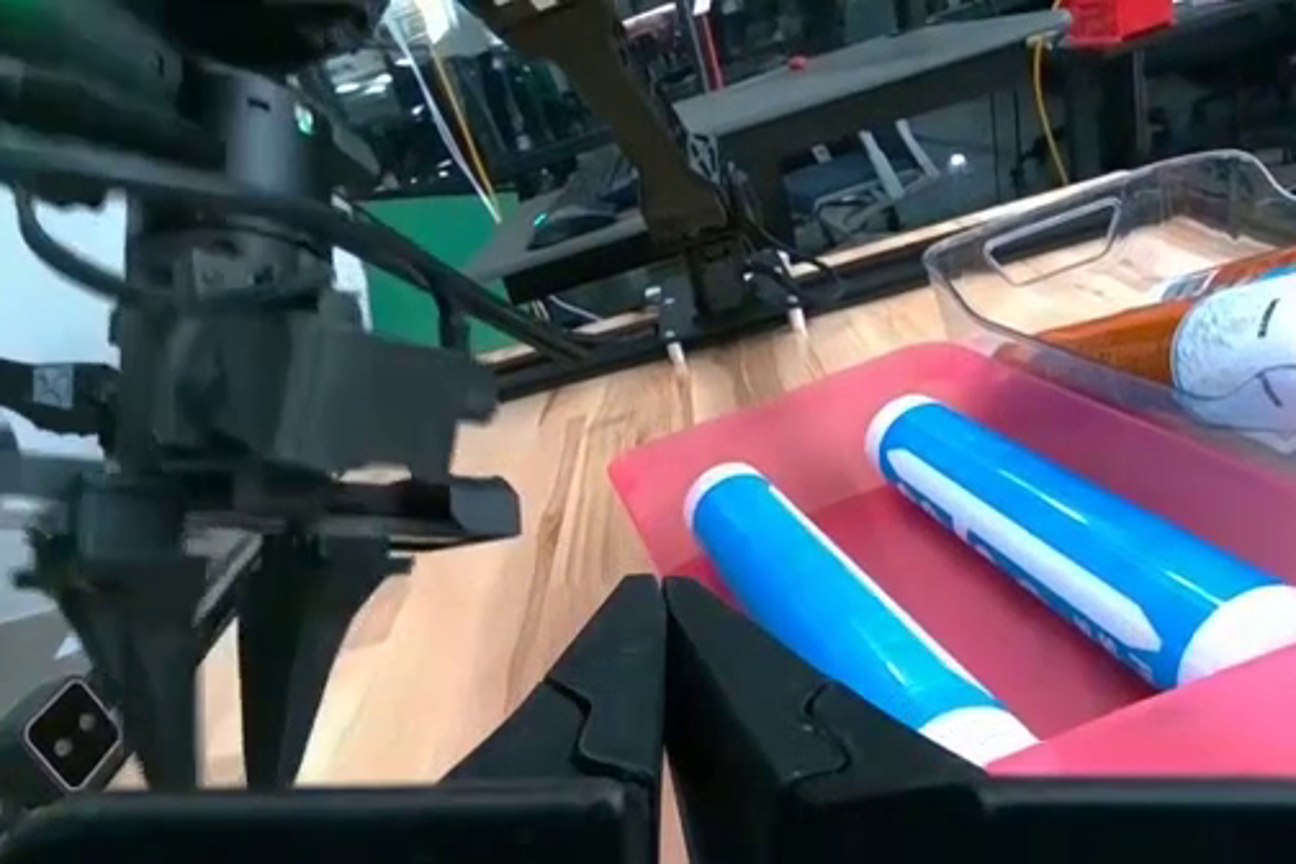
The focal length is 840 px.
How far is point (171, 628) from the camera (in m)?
0.214
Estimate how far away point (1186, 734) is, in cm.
19.8
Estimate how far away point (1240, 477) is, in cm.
26.0
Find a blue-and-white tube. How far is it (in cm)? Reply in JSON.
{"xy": [1179, 605], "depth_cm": 23.6}
